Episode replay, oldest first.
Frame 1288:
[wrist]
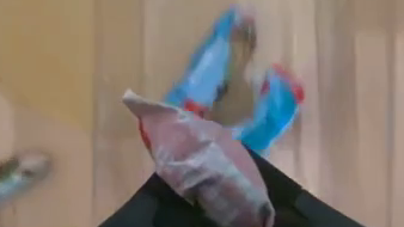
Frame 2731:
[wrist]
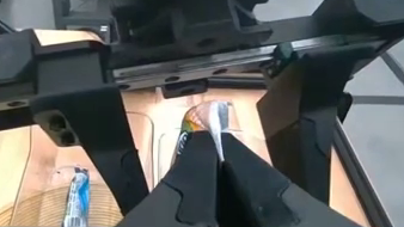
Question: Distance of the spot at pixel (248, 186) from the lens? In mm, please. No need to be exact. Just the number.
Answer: 76

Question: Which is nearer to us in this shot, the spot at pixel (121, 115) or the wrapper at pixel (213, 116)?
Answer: wrapper at pixel (213, 116)

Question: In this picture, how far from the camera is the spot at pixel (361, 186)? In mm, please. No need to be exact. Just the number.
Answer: 639

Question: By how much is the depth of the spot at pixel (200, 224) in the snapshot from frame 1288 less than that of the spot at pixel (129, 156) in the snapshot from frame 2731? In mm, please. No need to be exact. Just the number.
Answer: 63

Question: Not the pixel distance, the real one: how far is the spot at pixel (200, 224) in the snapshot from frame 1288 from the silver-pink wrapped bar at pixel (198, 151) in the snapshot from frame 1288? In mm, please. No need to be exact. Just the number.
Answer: 15

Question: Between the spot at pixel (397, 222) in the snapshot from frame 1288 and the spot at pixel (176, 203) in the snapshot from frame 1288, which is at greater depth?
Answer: spot at pixel (397, 222) in the snapshot from frame 1288

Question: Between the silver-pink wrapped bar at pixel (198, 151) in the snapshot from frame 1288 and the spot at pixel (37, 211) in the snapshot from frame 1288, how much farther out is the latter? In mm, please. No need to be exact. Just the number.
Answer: 240

